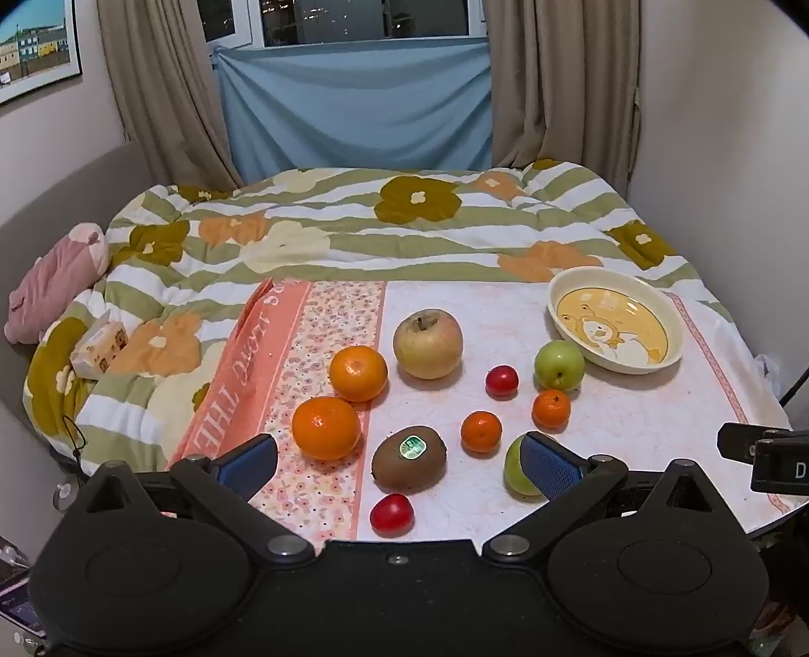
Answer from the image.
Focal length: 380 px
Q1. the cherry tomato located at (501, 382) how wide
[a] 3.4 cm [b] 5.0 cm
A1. [a] 3.4 cm

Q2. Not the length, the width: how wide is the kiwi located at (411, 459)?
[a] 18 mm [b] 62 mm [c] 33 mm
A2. [b] 62 mm

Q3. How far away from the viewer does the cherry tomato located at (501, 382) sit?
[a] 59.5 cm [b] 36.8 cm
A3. [b] 36.8 cm

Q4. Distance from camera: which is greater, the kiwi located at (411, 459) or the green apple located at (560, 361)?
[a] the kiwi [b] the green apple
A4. [b] the green apple

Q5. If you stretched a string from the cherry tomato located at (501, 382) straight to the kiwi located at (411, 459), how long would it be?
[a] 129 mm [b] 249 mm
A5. [a] 129 mm

